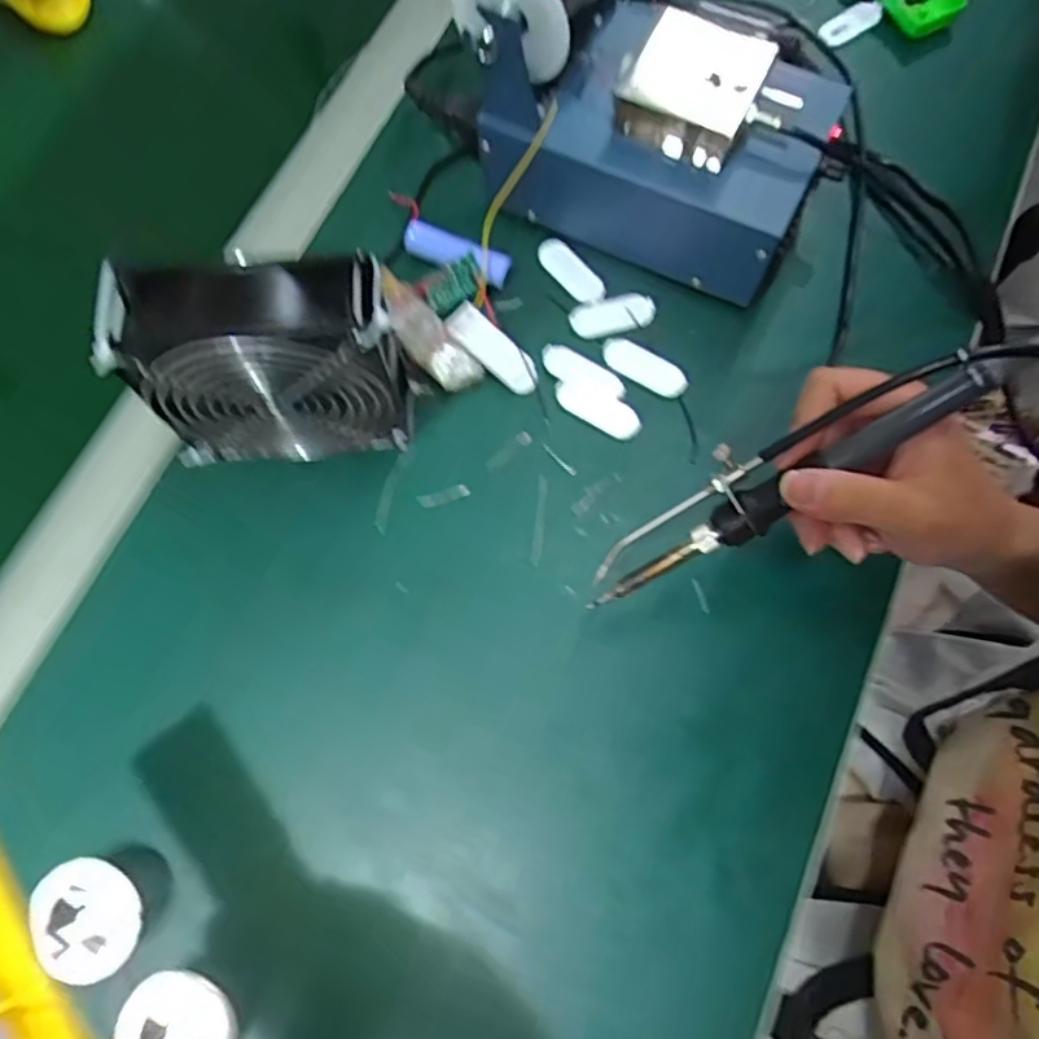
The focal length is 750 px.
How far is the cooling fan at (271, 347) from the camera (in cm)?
37.7
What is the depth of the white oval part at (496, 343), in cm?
43.2
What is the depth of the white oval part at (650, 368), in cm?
44.0
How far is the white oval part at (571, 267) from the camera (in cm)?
46.2
